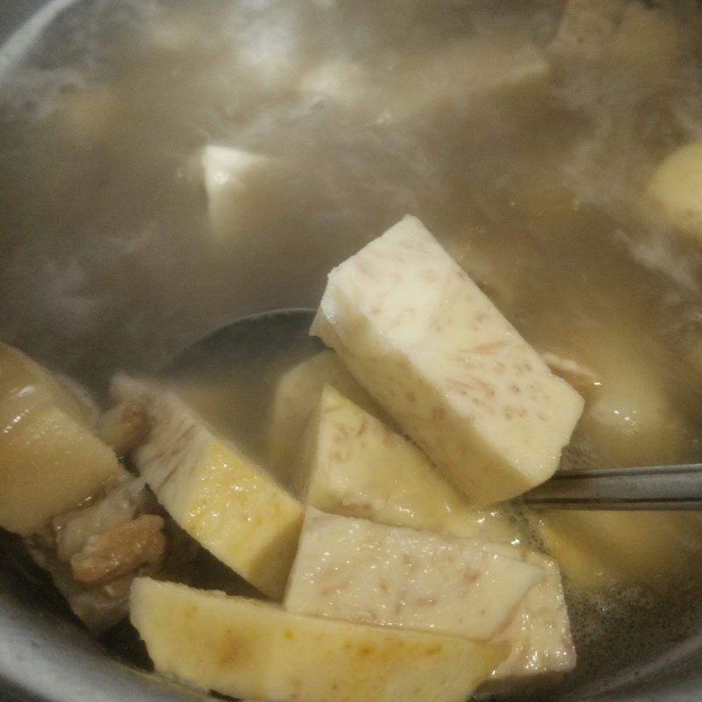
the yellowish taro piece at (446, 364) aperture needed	24 millimetres.
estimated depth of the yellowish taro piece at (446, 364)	170 millimetres.
